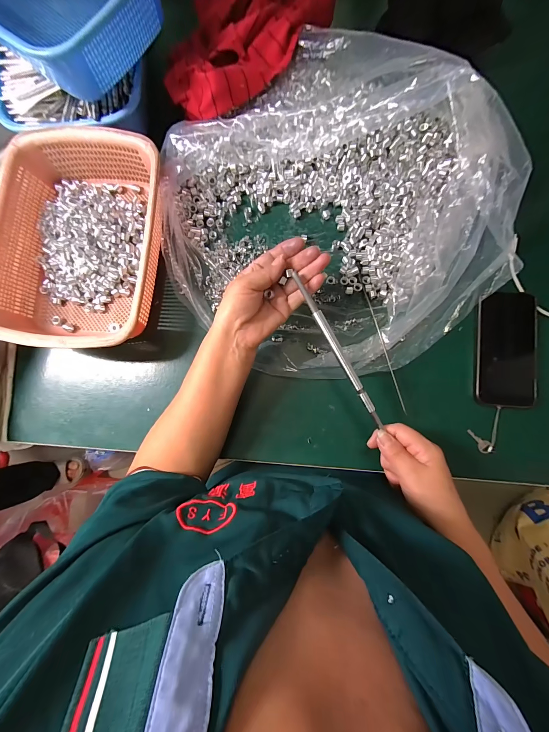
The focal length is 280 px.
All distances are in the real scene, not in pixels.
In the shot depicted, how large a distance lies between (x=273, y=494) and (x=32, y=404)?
1.321 feet

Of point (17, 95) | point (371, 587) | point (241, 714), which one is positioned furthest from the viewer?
point (17, 95)

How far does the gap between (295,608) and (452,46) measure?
2.321 ft

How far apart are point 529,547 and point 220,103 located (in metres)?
1.314

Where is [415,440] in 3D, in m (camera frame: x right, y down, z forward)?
(0.162, 0.086, 0.323)

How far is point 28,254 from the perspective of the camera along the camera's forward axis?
0.410m

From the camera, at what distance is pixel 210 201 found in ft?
1.408

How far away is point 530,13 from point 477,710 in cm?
83.5

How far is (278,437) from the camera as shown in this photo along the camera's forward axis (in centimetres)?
39.9

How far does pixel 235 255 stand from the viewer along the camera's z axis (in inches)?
16.72

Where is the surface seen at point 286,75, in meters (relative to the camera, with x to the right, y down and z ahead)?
(0.017, -0.419, 0.405)

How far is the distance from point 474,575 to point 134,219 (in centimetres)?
57.3

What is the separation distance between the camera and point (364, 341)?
0.396 meters

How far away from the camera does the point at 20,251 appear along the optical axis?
0.399 meters

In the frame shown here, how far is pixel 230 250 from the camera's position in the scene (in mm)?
427

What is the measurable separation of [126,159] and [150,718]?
0.545 metres

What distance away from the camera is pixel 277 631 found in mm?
155

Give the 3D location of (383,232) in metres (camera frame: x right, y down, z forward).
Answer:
(0.160, -0.196, 0.411)

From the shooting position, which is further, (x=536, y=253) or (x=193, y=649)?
(x=536, y=253)

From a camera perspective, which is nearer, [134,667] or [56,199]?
[134,667]

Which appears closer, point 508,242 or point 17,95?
point 508,242

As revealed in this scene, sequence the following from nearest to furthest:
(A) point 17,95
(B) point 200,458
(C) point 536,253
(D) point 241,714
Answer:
(D) point 241,714 → (B) point 200,458 → (A) point 17,95 → (C) point 536,253

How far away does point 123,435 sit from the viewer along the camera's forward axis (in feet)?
1.334
